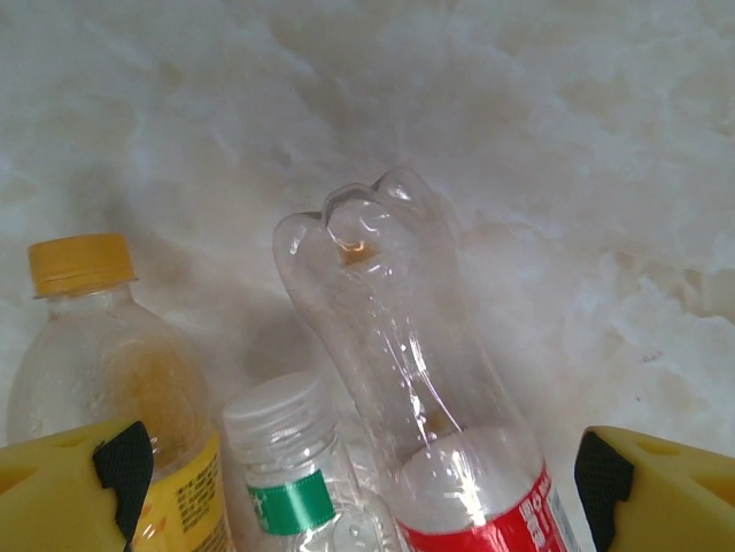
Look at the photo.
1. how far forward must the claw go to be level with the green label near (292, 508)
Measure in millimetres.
35 millimetres
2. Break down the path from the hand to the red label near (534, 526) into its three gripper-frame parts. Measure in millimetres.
Right by 57 millimetres, down by 67 millimetres, forward by 29 millimetres
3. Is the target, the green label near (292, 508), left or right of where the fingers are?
Left
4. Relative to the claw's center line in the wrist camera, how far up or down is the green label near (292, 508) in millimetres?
Down by 67 millimetres
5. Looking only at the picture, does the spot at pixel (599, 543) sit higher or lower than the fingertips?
Lower
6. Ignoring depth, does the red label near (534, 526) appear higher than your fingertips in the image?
No
